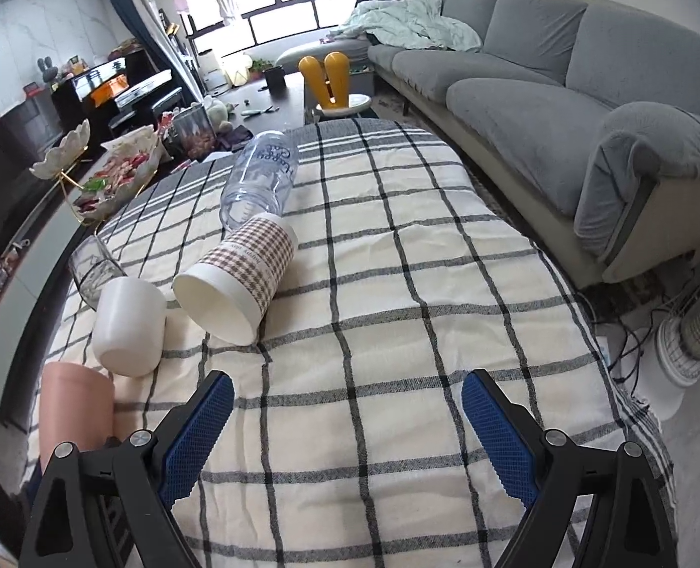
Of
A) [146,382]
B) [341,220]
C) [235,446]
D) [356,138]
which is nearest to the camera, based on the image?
[235,446]

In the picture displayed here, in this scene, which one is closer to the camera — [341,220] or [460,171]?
[341,220]

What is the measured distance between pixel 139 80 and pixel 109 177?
291.5 centimetres

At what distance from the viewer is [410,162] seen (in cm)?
35.0

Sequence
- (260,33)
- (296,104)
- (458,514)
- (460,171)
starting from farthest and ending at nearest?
(260,33) > (296,104) > (460,171) > (458,514)

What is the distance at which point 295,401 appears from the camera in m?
0.190

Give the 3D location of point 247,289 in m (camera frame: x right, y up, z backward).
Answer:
(-0.068, -0.004, -0.196)

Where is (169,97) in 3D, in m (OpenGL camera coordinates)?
(-1.679, 1.758, -2.148)

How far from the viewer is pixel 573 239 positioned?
529 mm

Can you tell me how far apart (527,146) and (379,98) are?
1.717m

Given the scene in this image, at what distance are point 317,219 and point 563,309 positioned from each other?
0.241m

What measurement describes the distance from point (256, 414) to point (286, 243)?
0.133m

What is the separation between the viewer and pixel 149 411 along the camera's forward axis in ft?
0.647

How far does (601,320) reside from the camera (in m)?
0.627

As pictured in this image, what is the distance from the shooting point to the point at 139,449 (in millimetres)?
60

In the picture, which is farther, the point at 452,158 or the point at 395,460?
the point at 452,158

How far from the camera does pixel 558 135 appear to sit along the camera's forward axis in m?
0.519

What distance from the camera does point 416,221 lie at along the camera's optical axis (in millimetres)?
282

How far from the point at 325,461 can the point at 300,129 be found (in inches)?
19.16

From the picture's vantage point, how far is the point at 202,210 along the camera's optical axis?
36.7cm

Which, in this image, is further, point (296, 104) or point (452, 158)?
point (296, 104)

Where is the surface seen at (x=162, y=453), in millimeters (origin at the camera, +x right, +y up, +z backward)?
(-49, -44, -61)

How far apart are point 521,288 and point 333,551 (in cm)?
22.2
